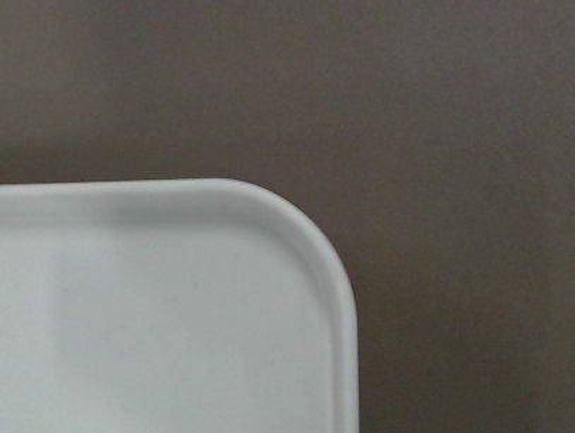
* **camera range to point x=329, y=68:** 7.2 in
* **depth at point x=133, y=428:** 7.2 in
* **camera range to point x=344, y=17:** 7.1 in
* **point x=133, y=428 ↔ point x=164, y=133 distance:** 3.3 in
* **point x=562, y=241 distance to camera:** 6.8 in
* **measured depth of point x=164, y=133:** 7.6 in
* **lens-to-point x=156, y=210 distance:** 7.3 in
